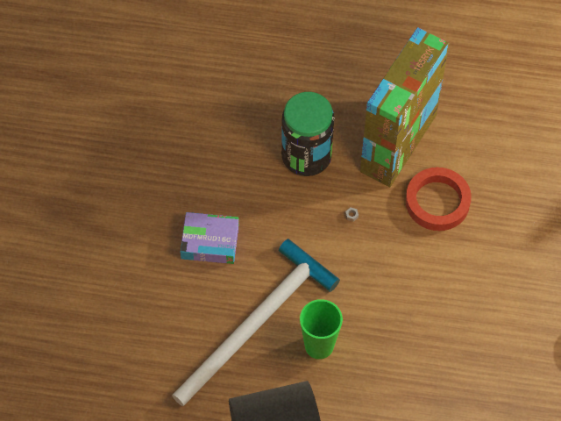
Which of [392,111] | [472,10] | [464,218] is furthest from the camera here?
[472,10]

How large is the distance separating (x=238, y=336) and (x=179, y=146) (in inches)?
14.78

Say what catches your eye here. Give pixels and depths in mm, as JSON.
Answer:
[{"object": "cup", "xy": [320, 327], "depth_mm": 2625}, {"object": "box", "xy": [209, 238], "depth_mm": 2690}]

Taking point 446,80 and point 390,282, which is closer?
point 390,282

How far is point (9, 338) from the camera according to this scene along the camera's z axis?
2638mm

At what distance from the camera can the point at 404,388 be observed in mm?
2602

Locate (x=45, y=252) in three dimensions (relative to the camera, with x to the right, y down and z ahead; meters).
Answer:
(-0.387, 0.068, 2.709)

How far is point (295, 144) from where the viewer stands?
2684 millimetres

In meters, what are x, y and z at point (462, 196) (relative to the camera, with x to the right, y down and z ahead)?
(0.302, -0.024, 2.734)

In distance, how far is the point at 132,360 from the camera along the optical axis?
262.2cm

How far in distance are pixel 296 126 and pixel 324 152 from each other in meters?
0.091

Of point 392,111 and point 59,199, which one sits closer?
point 392,111

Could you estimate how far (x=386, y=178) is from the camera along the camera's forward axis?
274.8 centimetres

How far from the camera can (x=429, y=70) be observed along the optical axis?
8.549ft

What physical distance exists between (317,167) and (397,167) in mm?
133

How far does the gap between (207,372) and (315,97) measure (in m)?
0.478

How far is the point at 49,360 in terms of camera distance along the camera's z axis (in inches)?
103.18

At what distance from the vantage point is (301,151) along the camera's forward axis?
2.697m
